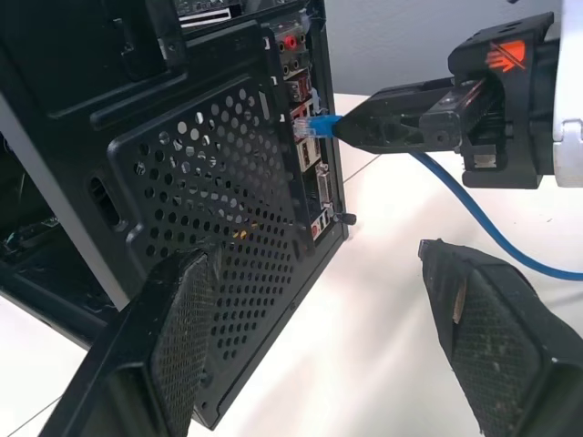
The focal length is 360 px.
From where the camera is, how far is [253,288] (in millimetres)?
213

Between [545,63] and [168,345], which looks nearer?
[168,345]

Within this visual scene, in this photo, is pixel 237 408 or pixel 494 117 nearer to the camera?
pixel 494 117

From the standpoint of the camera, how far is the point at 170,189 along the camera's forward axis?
0.149m

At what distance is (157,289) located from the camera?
0.235ft

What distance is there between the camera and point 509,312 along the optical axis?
0.209 ft

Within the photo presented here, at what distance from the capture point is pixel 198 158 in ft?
0.524

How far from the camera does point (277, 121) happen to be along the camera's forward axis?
0.205 meters

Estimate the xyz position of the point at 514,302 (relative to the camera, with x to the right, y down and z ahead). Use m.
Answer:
(0.040, 0.015, 0.065)

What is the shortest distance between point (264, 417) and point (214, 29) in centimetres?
20.2

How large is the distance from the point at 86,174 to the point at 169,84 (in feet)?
0.162

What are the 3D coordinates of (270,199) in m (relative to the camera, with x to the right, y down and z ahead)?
(-0.013, -0.012, 0.210)

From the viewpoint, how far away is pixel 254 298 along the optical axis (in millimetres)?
211

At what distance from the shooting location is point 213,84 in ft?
0.530

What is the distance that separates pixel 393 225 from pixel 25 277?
35.8 cm

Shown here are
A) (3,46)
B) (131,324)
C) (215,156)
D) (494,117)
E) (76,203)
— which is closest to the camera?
(131,324)

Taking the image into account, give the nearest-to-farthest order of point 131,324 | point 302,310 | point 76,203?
1. point 131,324
2. point 76,203
3. point 302,310

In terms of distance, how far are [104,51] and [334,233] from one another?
21.4cm

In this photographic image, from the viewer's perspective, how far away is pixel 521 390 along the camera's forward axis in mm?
61

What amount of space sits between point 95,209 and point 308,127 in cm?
13.5

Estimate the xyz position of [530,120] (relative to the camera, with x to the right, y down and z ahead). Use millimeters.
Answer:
(86, -36, 128)

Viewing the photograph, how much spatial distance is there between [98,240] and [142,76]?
62 mm

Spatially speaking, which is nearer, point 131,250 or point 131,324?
point 131,324
